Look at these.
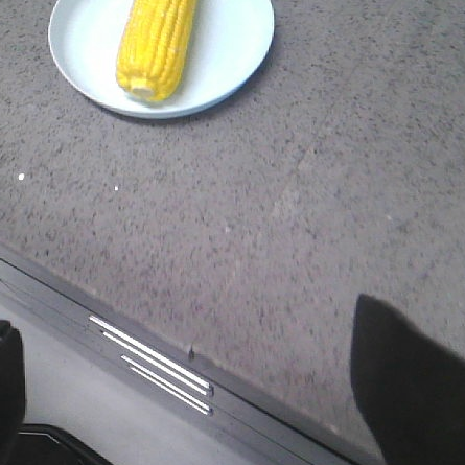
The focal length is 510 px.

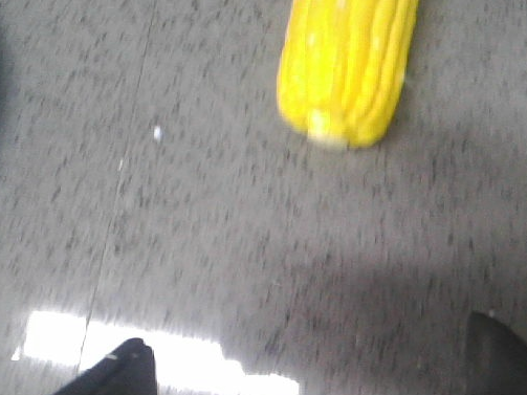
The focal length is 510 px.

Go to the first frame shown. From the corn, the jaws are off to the right as seen in the photo.
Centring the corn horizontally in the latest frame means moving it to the left.
